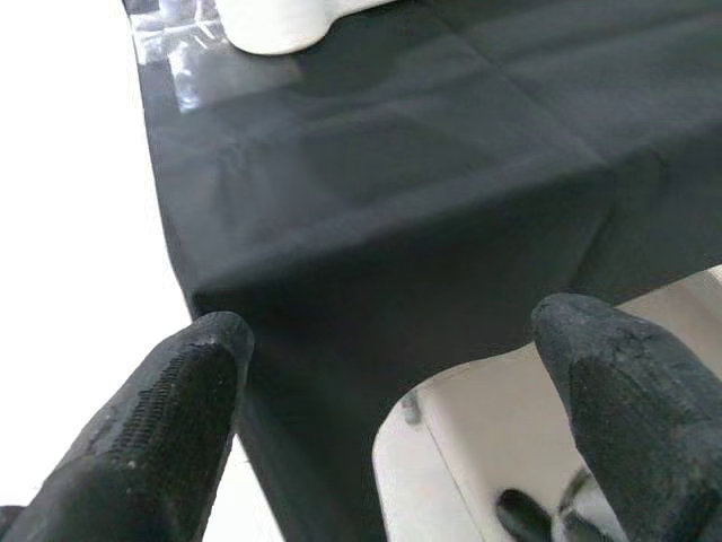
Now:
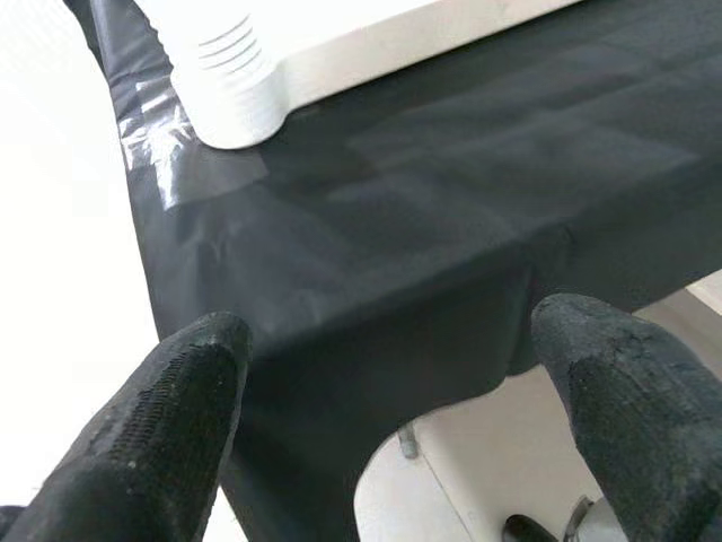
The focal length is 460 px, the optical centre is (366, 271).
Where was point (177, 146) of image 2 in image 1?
[198, 45]
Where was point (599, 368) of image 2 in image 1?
on the gripper
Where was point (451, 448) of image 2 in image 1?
[453, 417]
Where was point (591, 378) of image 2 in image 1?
on the gripper
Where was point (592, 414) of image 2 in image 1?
on the gripper
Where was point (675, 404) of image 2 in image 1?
on the gripper
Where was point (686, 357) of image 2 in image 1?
on the gripper
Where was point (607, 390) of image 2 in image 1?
on the gripper
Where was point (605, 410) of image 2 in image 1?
on the gripper
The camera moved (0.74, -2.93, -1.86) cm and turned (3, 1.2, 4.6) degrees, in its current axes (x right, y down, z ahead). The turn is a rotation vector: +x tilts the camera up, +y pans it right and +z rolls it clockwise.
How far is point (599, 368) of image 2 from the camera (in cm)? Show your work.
Match in image 1: it moves with the camera, so can't triangulate
Estimated depth ≈ 7.4 cm
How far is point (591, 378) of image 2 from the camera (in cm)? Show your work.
Match in image 1: it moves with the camera, so can't triangulate
Estimated depth ≈ 7.5 cm
